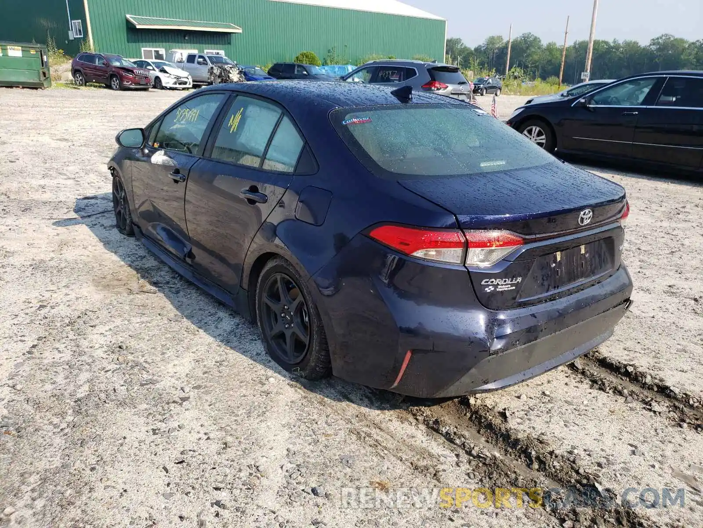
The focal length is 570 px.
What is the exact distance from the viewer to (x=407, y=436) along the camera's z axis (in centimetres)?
273

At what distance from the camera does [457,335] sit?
2.42 metres

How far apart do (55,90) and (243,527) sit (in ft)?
80.1

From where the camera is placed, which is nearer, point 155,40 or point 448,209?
point 448,209

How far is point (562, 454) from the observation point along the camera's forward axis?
2.61m

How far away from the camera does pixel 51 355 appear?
11.1 ft

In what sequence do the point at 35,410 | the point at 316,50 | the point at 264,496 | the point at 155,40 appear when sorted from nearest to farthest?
the point at 264,496
the point at 35,410
the point at 155,40
the point at 316,50

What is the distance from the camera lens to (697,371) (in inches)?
131

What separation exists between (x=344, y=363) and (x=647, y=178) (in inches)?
311

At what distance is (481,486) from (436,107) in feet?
7.15

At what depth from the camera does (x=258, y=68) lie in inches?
1230

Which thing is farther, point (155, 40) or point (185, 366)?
point (155, 40)

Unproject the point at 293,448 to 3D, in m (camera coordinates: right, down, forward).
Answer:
(-0.27, 0.85, 2.63)

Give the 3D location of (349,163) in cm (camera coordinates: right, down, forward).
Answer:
(-1, -49, 280)

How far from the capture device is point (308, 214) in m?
2.85

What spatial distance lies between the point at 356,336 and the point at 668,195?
22.3 ft

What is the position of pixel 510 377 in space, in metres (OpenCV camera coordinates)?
(0.73, 0.52, 2.61)

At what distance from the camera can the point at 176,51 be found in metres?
32.8

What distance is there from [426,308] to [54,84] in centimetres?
2841

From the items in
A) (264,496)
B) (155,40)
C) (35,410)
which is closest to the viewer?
(264,496)

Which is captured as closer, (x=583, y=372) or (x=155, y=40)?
(x=583, y=372)

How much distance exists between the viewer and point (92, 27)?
34.5 metres

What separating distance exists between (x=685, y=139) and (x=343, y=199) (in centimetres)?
755
